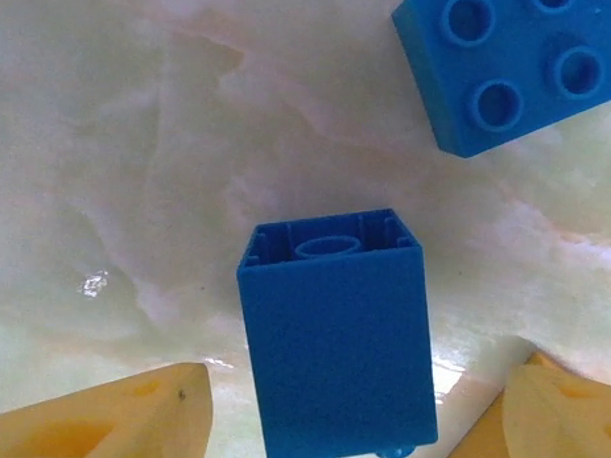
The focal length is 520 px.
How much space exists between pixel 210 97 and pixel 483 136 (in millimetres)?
58

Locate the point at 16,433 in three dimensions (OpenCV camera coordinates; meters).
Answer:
(-0.037, 0.026, 0.071)

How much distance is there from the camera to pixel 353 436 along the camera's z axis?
94 millimetres

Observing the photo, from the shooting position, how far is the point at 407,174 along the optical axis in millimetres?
115

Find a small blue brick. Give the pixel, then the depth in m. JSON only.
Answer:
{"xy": [337, 335], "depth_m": 0.090}

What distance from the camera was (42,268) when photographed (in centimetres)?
12.1

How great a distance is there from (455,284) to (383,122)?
1.66 inches

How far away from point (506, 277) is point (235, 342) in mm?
66

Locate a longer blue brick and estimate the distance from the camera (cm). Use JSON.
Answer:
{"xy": [590, 13], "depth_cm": 8.8}

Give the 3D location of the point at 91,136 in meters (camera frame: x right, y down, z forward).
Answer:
(-0.045, -0.020, 0.114)

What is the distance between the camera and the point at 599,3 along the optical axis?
87mm

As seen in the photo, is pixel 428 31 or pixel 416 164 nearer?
pixel 428 31

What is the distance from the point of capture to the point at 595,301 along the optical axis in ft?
0.402

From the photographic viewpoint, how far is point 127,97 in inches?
4.40

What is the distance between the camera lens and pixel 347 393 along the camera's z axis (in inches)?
3.61

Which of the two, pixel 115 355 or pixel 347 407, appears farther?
pixel 115 355

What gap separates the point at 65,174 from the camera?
0.380ft

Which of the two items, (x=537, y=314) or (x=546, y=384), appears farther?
(x=537, y=314)

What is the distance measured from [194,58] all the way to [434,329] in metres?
0.082
